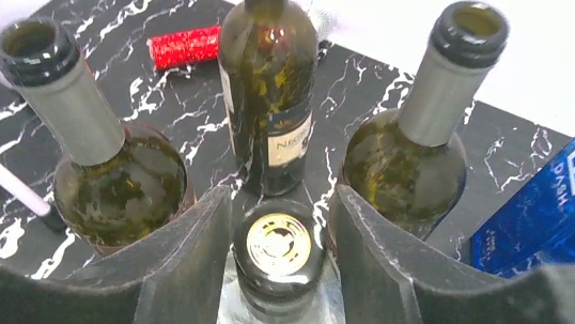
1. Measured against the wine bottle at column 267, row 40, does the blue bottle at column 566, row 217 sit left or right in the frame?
Right
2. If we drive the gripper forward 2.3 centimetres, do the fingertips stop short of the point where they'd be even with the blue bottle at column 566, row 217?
Yes
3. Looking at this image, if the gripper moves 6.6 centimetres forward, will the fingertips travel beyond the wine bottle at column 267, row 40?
No
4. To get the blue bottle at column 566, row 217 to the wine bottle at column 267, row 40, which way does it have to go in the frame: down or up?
Up
